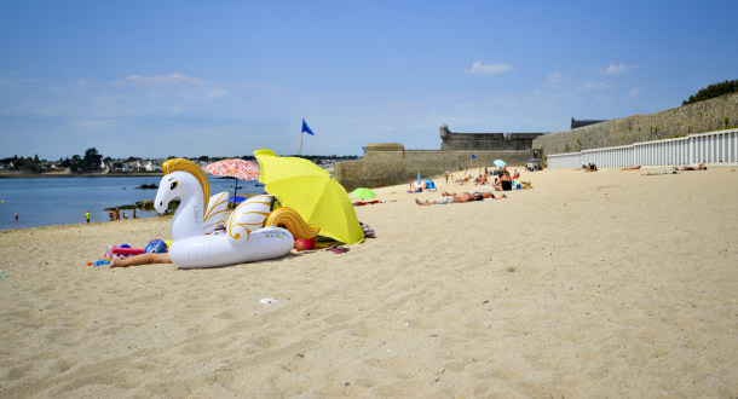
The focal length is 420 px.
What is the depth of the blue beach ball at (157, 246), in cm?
710.0
